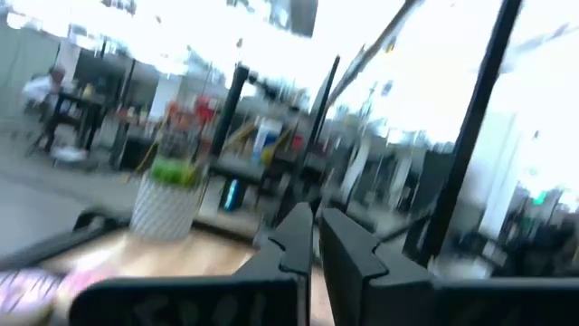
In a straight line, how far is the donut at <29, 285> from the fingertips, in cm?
around 43.1 cm

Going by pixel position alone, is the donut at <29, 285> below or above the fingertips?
below

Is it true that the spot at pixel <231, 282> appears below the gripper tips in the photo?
yes

